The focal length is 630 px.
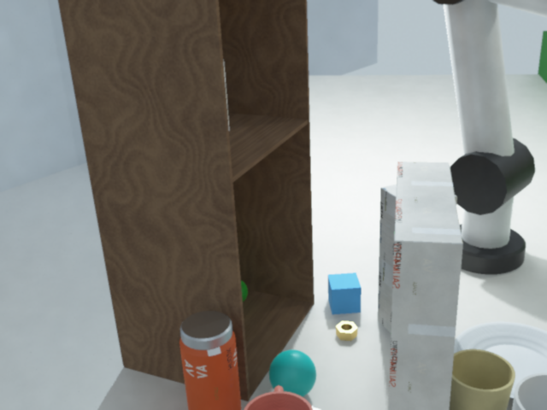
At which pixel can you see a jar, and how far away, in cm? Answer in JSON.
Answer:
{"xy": [209, 362], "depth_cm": 67.8}

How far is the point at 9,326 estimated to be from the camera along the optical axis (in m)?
2.150

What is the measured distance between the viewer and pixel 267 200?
90.4 centimetres

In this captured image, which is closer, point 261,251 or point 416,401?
point 416,401

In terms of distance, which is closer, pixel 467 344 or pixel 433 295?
pixel 433 295

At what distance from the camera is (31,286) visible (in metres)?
2.389

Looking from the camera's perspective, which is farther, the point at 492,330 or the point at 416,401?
the point at 492,330

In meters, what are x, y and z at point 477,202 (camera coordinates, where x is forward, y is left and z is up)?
(0.970, -0.313, 0.003)

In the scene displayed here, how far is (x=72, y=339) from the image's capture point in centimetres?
206.5

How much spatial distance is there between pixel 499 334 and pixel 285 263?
0.310m

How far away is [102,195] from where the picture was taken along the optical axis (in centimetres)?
72.6

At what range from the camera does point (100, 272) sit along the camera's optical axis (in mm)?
2460

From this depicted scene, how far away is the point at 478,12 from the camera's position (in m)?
0.896

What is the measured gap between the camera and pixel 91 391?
5.993 ft

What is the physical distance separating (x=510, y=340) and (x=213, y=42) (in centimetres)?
55.3

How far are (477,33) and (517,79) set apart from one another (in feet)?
4.507

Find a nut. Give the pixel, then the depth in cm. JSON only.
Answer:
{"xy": [346, 330], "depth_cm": 86.0}

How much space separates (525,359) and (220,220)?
437 mm

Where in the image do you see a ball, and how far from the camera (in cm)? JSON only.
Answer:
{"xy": [293, 372], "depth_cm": 73.3}

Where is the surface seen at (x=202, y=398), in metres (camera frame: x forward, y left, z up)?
(0.699, 0.079, -0.214)

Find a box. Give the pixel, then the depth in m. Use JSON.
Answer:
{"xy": [424, 287], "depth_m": 0.551}
